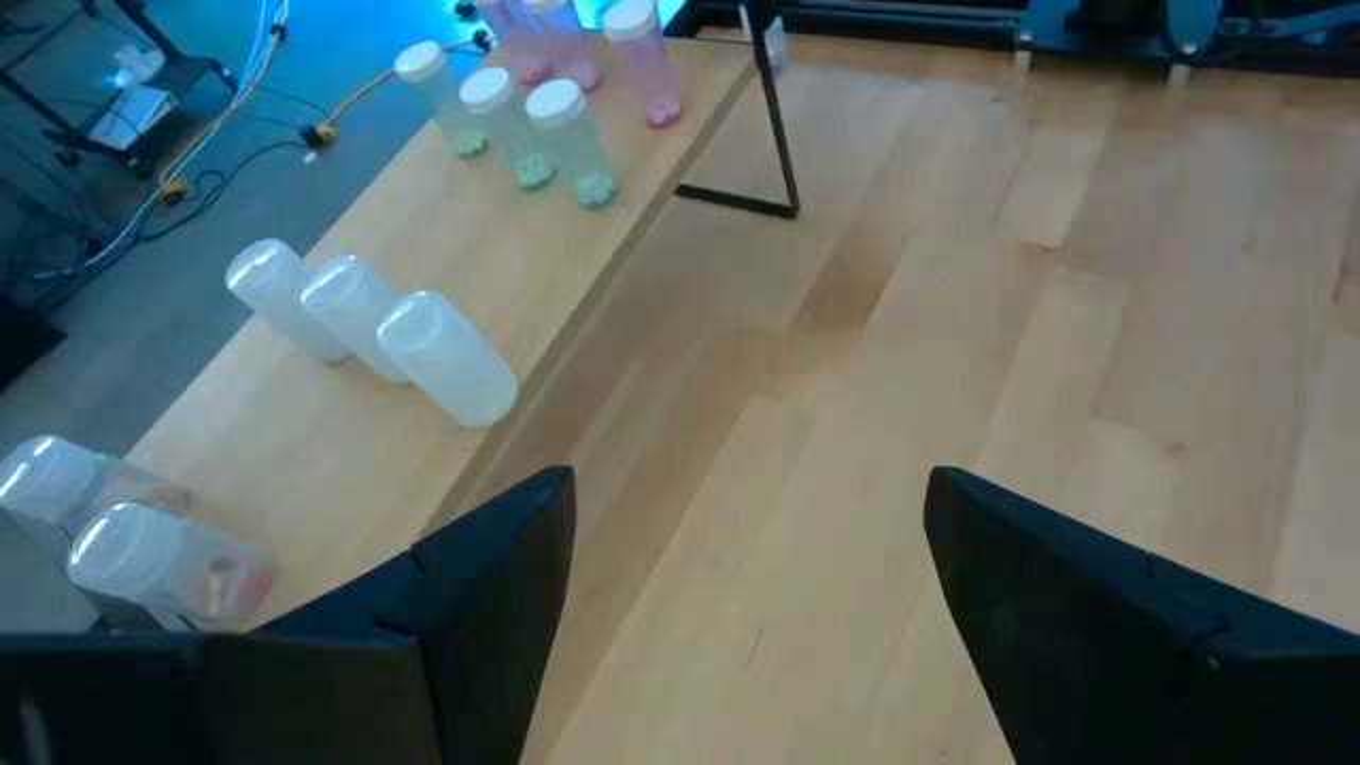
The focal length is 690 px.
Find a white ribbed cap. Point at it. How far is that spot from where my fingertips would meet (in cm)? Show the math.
Where the fingertips would meet: at (749, 509), depth: about 11.0 cm
White ribbed cap: at (489, 88), depth: about 33.9 cm
Ahead = object depth - fingertip depth = 33.9 - 11.0 = 22.9 cm
Right of the fingertips: about -10.7 cm
Down from the fingertips: about -16.8 cm
Total distance = sqrt(ahead^2 + right^2 + down^2) = sqrt(22.9^2 + (-10.7)^2 + (-16.8)^2) = 30.4 cm
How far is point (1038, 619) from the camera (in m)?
0.076
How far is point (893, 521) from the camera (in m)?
0.387
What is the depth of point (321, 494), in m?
0.314
